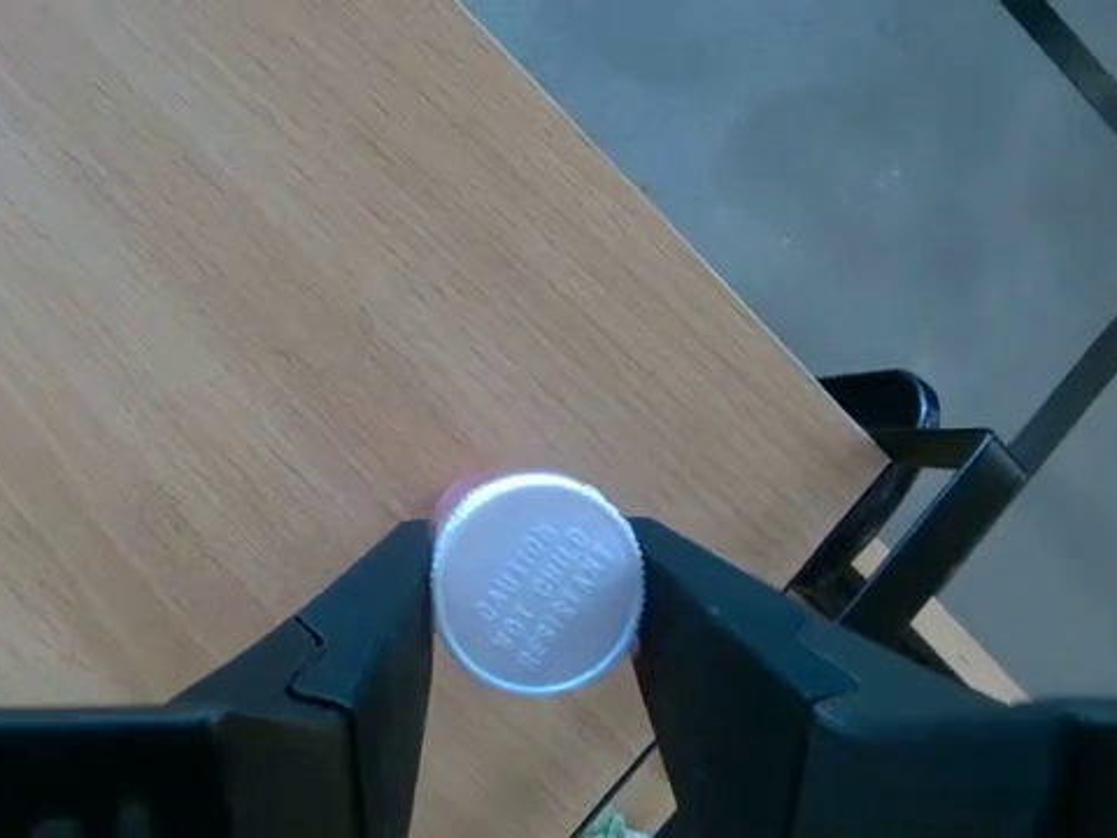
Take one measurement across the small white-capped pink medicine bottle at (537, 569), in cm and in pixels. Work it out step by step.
Real size ≈ 2.7 cm
Edge pixels: (537, 471), (537, 694)
Size in the image = 694 - 471 = 223 px
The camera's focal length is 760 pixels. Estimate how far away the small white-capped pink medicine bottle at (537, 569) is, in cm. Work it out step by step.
Distance from the camera = focal length × real size / size in the image = 760 × 2.7 / 223 = 9.2 cm
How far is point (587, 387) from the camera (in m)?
0.161
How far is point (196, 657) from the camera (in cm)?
14.5
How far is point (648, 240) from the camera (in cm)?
16.4
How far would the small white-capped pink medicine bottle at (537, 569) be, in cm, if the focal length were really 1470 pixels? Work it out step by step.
Distance from the camera = focal length × real size / size in the image = 1470 × 2.7 / 223 = 17.8 cm
